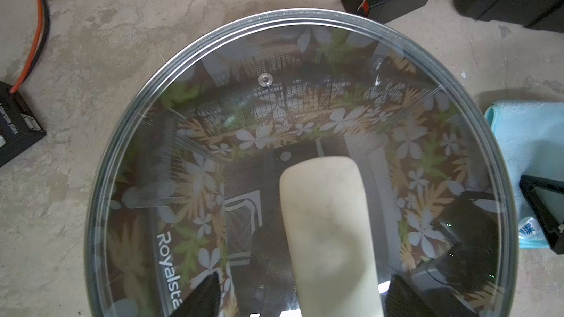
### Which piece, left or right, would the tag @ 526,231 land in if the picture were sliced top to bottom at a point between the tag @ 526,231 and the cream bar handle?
right

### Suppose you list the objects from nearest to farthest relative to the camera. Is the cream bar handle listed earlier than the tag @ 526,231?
yes

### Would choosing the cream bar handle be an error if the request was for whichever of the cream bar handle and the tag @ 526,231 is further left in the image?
no

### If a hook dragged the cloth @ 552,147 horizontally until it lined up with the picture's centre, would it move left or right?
left

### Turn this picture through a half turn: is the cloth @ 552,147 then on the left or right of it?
left

